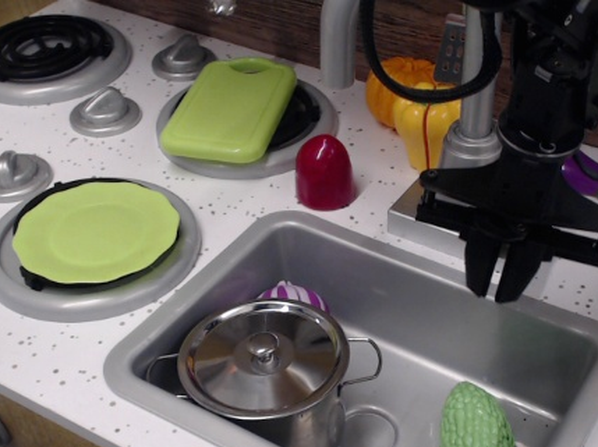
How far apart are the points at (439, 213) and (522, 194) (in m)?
0.05
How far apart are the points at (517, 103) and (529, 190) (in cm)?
4.5
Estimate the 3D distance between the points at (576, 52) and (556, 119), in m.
0.03
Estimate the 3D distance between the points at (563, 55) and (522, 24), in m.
0.02
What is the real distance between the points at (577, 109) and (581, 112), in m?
0.002
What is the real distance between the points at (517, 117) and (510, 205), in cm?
4.8
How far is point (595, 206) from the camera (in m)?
0.42
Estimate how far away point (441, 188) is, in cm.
42.8
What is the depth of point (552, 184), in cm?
40.0
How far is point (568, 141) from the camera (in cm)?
38.4
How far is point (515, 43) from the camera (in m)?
0.36
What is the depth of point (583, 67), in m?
0.36
